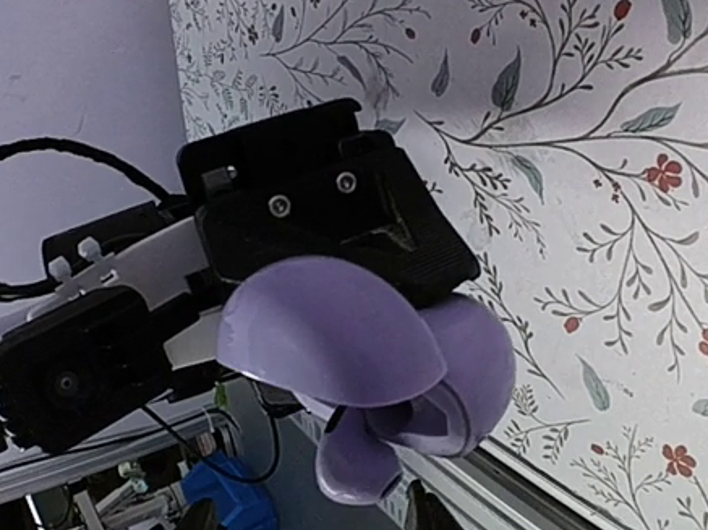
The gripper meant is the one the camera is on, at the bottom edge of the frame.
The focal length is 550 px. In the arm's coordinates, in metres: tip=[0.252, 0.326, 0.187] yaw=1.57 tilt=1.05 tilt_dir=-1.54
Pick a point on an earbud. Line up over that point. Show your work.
Earbud: pixel (357, 467)
Spot straight below the gripper: (351, 502)
Offset right in the picture ~ -0.002 m
Offset up in the picture ~ 0.007 m
Picture right, in the arm's axes = (cos(yaw), sin(yaw)) = (cos(1.57), sin(1.57)) = (0.001, 1.000)
Picture up, in the arm's axes = (-sin(yaw), cos(yaw)) = (-1.000, 0.001)
Move = offset right * picture right + offset up * picture up = -0.002 * (0.001, 1.000) + 0.007 * (-1.000, 0.001) = (-0.007, -0.002) m
New position = tip + move = (0.252, 0.326) + (-0.007, -0.002) = (0.245, 0.324) m
Distance to move = sqrt((-0.007)**2 + (-0.002)**2) = 0.007 m
Lined up already (within 0.02 m)? 0.007 < 0.02, so yes
